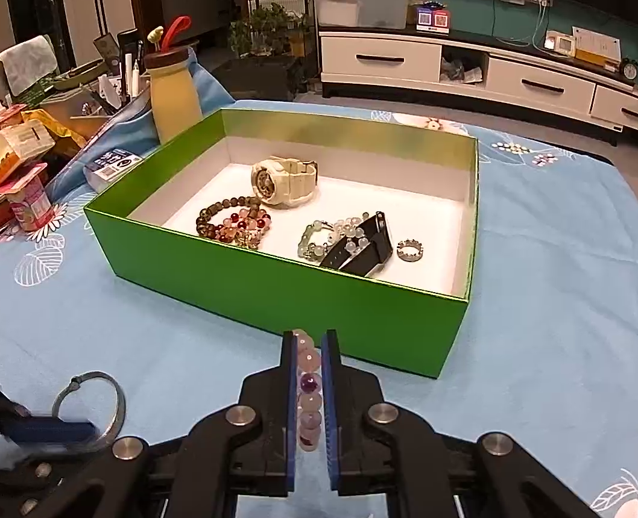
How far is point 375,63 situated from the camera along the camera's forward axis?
5.396 feet

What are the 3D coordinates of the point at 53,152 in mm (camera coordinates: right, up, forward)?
(-401, 159, 440)

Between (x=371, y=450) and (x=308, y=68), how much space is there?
211.8 cm

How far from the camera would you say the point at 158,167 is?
1.043 feet

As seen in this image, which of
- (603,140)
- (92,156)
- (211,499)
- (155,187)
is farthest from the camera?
(603,140)

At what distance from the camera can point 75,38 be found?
2179 mm

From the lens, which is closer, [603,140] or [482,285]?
[482,285]

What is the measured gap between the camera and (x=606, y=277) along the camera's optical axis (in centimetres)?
26.7

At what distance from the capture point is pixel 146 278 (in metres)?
0.272

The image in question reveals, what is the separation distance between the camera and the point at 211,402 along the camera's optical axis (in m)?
0.211

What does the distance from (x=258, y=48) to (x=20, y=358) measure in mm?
2021

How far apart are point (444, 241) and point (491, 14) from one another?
197.6 centimetres

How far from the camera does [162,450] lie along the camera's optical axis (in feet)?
0.214

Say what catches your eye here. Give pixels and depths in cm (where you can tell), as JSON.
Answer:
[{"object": "yellow bottle", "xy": [174, 99], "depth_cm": 43.9}, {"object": "pink bead bracelet", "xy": [310, 398]}, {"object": "ring", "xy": [409, 250]}, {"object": "cream watch", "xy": [284, 180], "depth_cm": 33.5}, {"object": "green box", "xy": [293, 286], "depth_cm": 20.4}, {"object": "black strap", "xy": [371, 252], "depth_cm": 27.6}]

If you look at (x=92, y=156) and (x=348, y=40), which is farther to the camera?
(x=348, y=40)

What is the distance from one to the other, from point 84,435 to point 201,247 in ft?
0.455

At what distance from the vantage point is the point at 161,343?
0.245 meters

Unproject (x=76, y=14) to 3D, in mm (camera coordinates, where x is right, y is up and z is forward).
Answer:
(-1949, 1957, 2020)
